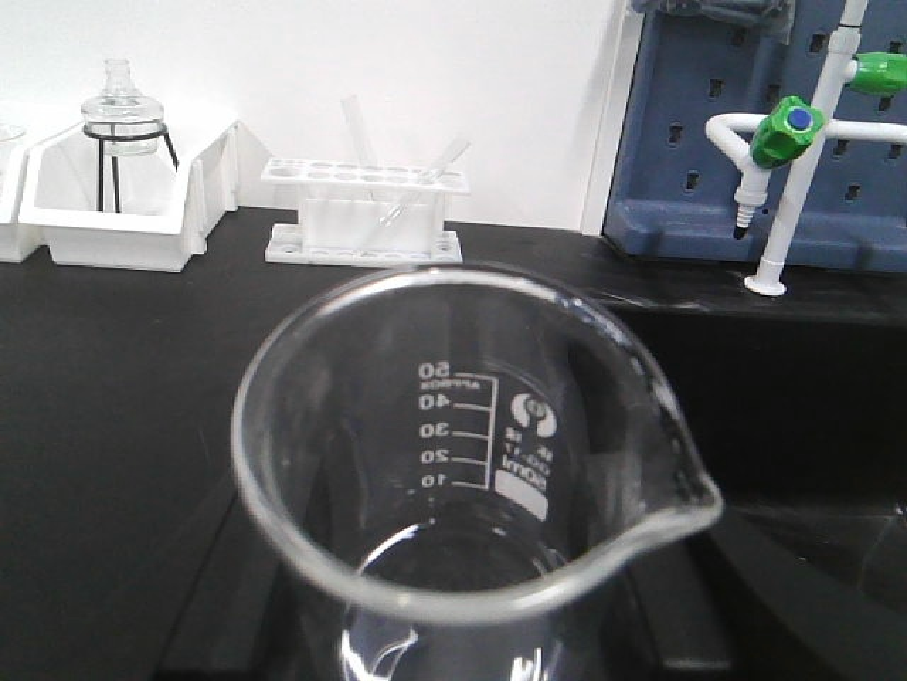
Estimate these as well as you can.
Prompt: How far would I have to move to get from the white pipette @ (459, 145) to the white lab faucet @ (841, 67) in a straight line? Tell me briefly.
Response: Straight line: 37.9 cm.

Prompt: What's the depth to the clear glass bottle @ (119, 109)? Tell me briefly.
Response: Roughly 69.7 cm.

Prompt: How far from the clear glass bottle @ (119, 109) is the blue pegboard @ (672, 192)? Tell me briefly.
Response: About 63.2 cm.

